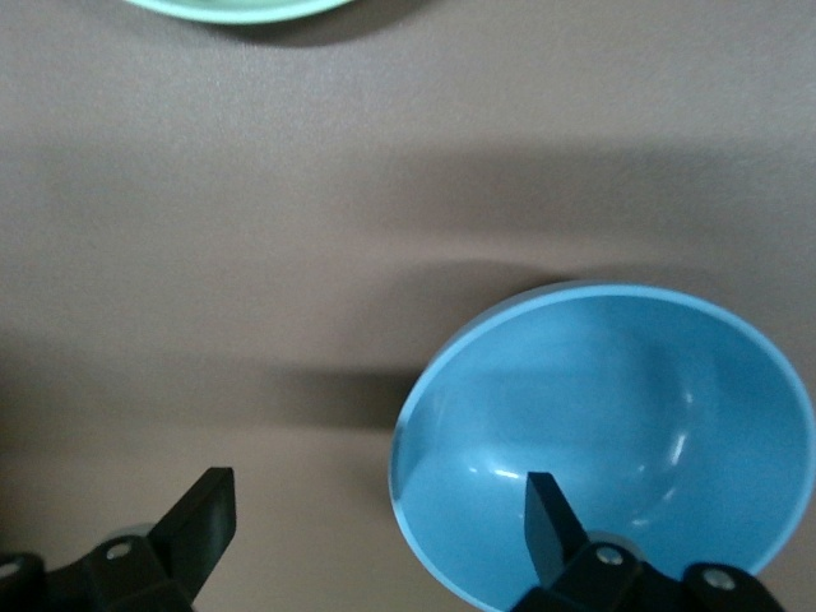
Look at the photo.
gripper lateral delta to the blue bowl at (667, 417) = 4.5 inches right.
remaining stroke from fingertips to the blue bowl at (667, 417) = 1.4 inches.
